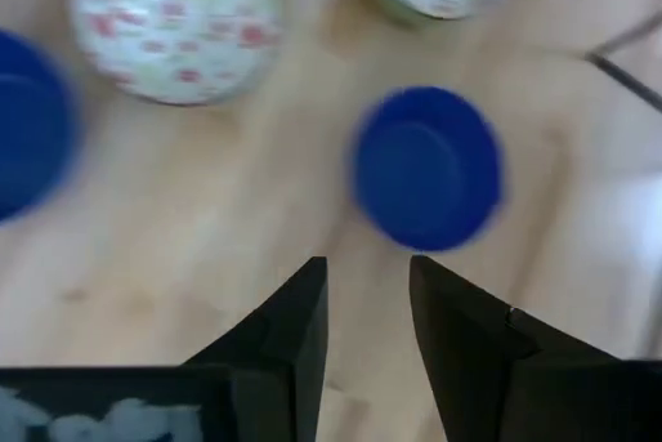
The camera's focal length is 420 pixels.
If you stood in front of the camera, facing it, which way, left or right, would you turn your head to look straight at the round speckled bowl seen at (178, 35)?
right
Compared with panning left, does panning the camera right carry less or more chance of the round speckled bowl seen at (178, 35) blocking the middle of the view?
less
